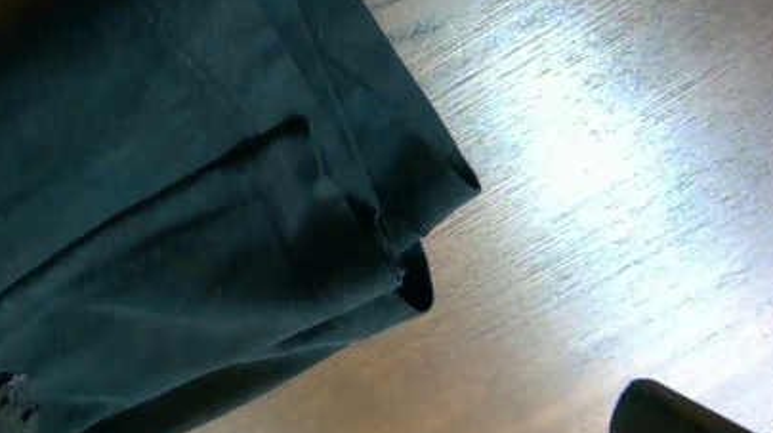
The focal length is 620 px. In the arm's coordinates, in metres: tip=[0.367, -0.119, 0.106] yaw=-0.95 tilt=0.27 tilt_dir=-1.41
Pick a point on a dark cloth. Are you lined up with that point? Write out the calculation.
Dark cloth: pixel (123, 227)
Where the gripper would land: (236, 112)
Error right in the image: about -0.040 m
Error up in the image: about -0.037 m
Image right, in the arm's axes = (cos(yaw), sin(yaw)) = (cos(-0.95), sin(-0.95)) = (0.582, -0.813)
Image up, in the arm's axes = (-sin(yaw), cos(yaw)) = (0.813, 0.582)
Move = error right * image right + error up * image up = -0.040 * (0.582, -0.813) + (-0.037) * (0.813, 0.582) = (-0.053, 0.011) m
Target = tip + move = (0.367, -0.119) + (-0.053, 0.011) = (0.314, -0.108) m
Length of the move = sqrt((-0.053)^2 + 0.011^2) = 0.054 m
Lined up (within 0.02 m)? 0.054 >= 0.02, so no
